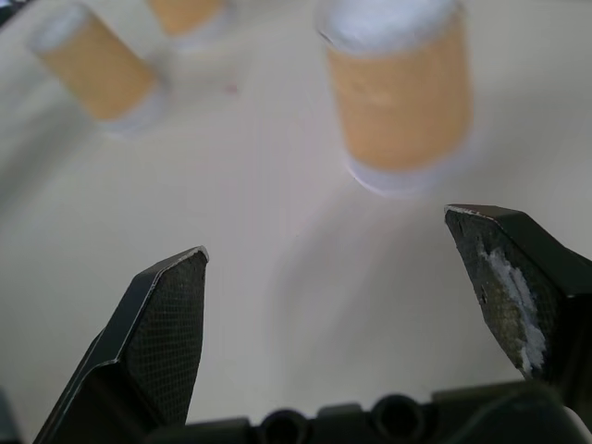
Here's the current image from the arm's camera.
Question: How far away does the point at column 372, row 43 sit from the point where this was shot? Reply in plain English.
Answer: The point at column 372, row 43 has a depth from the camera of 5.2 in.

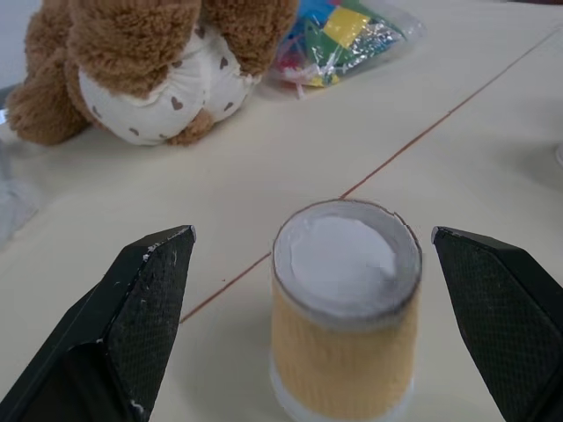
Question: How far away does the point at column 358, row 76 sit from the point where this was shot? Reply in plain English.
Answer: The point at column 358, row 76 has a depth from the camera of 15.2 in.

